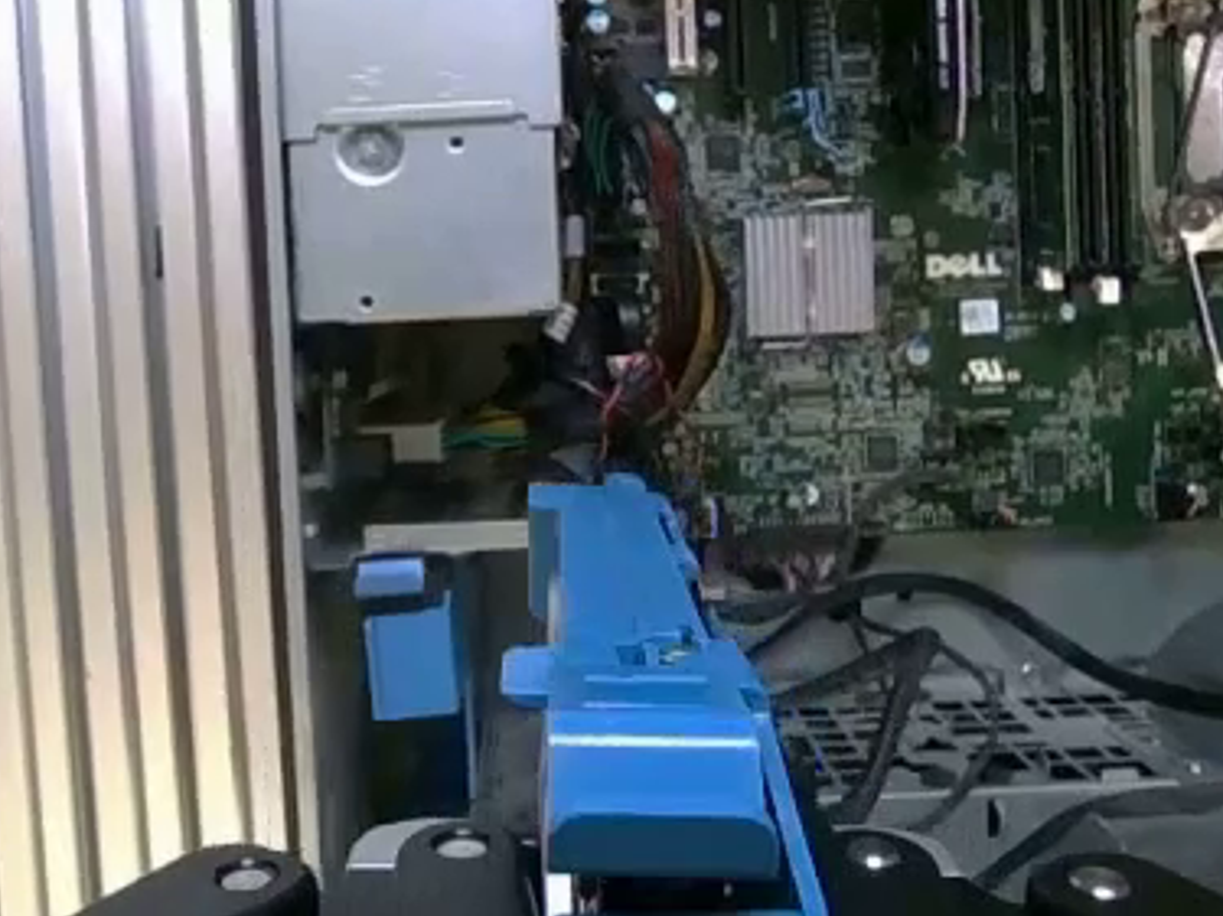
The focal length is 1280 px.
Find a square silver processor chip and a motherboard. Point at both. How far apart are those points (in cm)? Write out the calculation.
Square silver processor chip: pixel (807, 259), depth ≈ 44.0 cm
Motherboard: pixel (1061, 37), depth ≈ 43.8 cm
Difference in the image plane ≈ 11.6 cm
Depth difference = 44.0 - 43.8 = 0.2 cm
Total distance = √(difference in the image plane² + depth difference²) = √(11.6² + 0.2²) = 11.6 cm
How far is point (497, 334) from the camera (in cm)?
41.5
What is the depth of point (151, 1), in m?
0.47
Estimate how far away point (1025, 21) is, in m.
0.44
